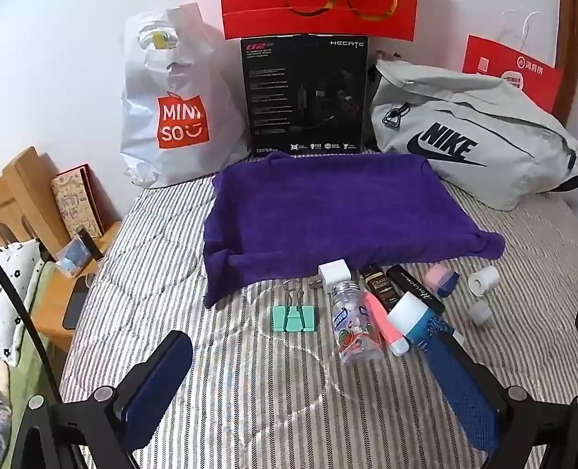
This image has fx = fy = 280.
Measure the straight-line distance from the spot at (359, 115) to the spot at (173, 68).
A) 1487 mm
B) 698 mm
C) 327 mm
C) 327 mm
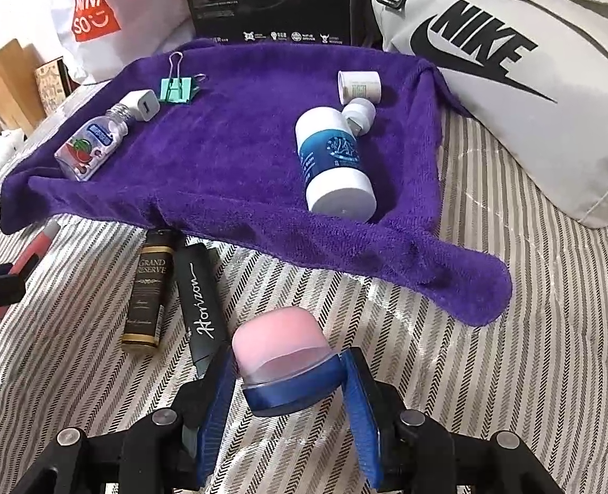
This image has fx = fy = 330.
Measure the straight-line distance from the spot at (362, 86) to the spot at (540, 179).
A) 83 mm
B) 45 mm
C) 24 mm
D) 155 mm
D) 155 mm
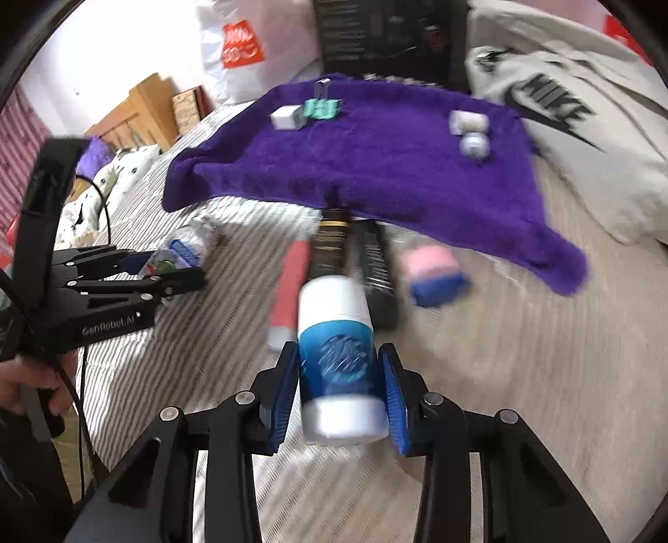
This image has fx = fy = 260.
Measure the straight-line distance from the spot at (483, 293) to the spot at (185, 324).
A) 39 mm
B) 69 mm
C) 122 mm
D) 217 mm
D) 217 mm
